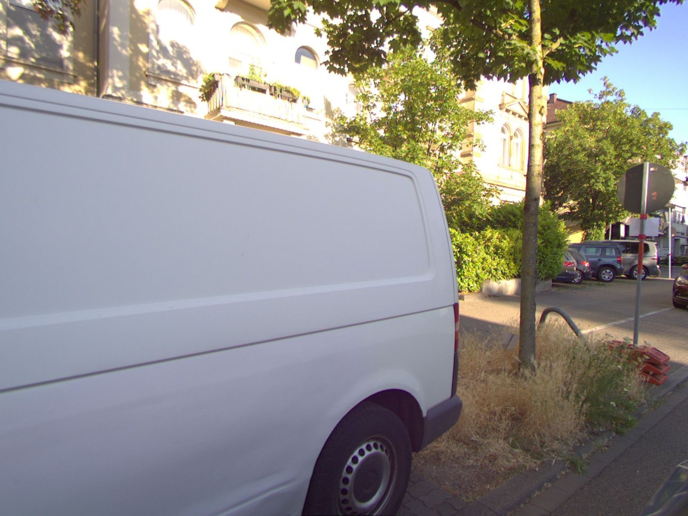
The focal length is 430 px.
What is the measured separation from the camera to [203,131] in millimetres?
1632

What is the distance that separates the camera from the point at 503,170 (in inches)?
888

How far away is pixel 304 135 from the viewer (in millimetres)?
1815

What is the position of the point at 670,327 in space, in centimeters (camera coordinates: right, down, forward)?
(616, 126, 801)

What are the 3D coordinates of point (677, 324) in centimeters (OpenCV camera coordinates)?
(662, 126, 842)

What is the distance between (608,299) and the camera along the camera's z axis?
38.6 ft

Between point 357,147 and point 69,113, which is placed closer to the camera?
point 69,113

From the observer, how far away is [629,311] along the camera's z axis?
9593mm

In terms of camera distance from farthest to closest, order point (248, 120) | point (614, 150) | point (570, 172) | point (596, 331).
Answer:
point (570, 172), point (614, 150), point (596, 331), point (248, 120)

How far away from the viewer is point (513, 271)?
12004mm

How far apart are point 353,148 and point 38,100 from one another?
1179 mm

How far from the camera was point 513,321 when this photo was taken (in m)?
8.08

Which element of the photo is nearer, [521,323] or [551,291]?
[521,323]

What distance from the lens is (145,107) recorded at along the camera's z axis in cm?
138

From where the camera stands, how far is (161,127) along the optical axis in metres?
1.43

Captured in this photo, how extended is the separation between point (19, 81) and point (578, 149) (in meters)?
27.0

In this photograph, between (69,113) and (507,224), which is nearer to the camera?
(69,113)

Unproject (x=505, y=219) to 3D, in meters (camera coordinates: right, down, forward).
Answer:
(5.33, -1.25, 14.06)

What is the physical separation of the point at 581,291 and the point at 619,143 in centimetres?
1858

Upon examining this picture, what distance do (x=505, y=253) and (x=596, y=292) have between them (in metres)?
3.94

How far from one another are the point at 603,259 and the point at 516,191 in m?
6.15

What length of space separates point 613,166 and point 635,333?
19902mm

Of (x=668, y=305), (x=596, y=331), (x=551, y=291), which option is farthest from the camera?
(x=551, y=291)
